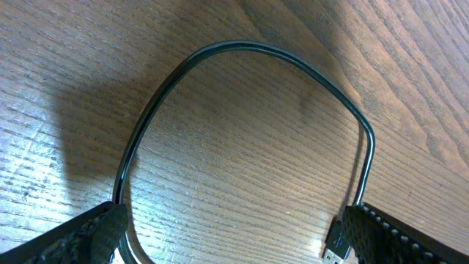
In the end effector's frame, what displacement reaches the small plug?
The fingertips need to go 7.2 cm to the right, 7.2 cm down and 4.2 cm forward.
